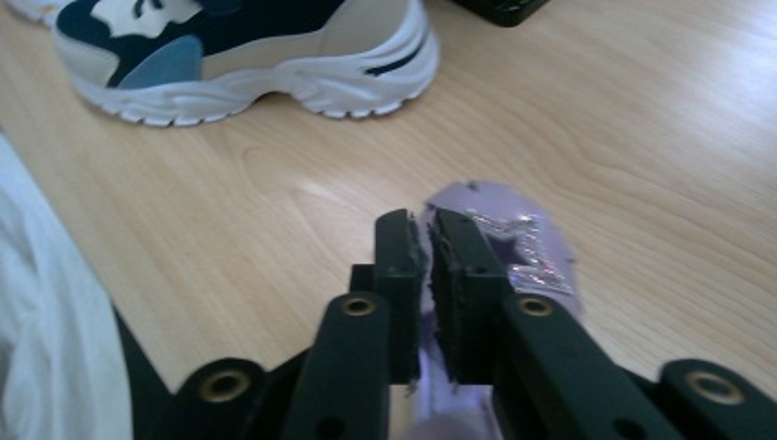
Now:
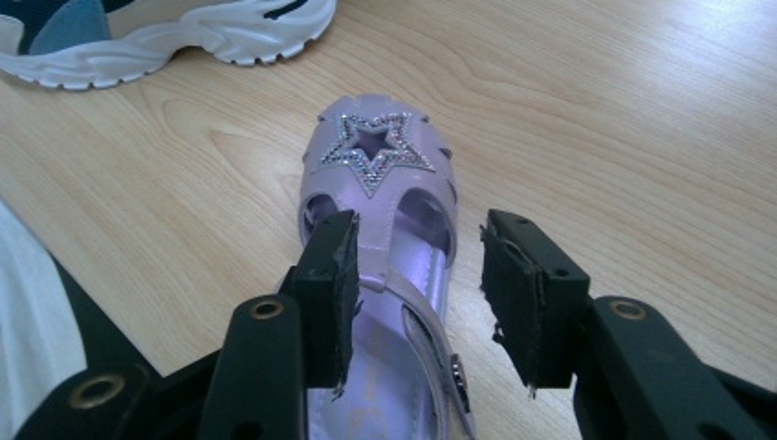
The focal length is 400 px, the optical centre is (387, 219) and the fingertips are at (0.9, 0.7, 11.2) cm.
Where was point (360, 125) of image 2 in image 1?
[487, 228]
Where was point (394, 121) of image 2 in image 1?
[524, 226]
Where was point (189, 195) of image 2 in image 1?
[268, 261]
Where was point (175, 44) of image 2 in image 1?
[263, 89]
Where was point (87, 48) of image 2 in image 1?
[175, 87]
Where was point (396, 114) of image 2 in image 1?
[527, 219]
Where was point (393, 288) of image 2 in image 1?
out of view
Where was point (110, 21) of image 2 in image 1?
[205, 64]
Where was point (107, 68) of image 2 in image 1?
[191, 108]
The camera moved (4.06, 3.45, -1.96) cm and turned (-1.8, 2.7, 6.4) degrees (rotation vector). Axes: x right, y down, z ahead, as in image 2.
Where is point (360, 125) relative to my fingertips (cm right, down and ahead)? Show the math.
Match in image 1: (487, 228)
Lens distortion: small
With the camera's turn undone = (487, 228) rotated by (1.8, -2.7, -6.4) degrees = (467, 205)
Shift in x = 467 - 360 = 107 px
Pixels from centre = 467 - 387 = 80 px
Depth = (focal length * move right - pixels from centre * move ahead) / shift = (400 * 4.06 - 80 * (-1.96)) / 107 = (1624 - (-156.8)) / 107 = 1780.8 / 107 = 16.6 cm
Right of the camera = (x - centre x) * depth / focal length = (360 - 387) * 16.6 / 400 = -1.1 cm
Down from the camera = (y - centre y) * depth / focal length = (125 - 219) * 16.6 / 400 = -3.9 cm
From the fingertips = (right, down, depth) - fingertips = (-1.1, -3.9, 16.6) - (0.9, 0.7, 11.2) = (-2.0, -4.6, 5.4) cm
If I closed now, would that point be between the fingertips? no
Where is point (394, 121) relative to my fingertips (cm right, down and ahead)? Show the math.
Match in image 1: (524, 226)
Lens distortion: small
With the camera's turn undone = (524, 226) rotated by (1.8, -2.7, -6.4) degrees = (503, 199)
Shift in x = 503 - 394 = 109 px
Pixels from centre = 503 - 387 = 116 px
Depth = (focal length * move right - pixels from centre * move ahead) / shift = (400 * 4.06 - 116 * (-1.96)) / 109 = (1624 - (-227.36)) / 109 = 1851.36 / 109 = 17.0 cm
Right of the camera = (x - centre x) * depth / focal length = (394 - 387) * 17.0 / 400 = 0.3 cm
Down from the camera = (y - centre y) * depth / focal length = (121 - 219) * 17.0 / 400 = -4.2 cm
From the fingertips = (right, down, depth) - fingertips = (0.3, -4.2, 17.0) - (0.9, 0.7, 11.2) = (-0.6, -4.9, 5.8) cm
If I closed now, would that point be between the fingertips? no
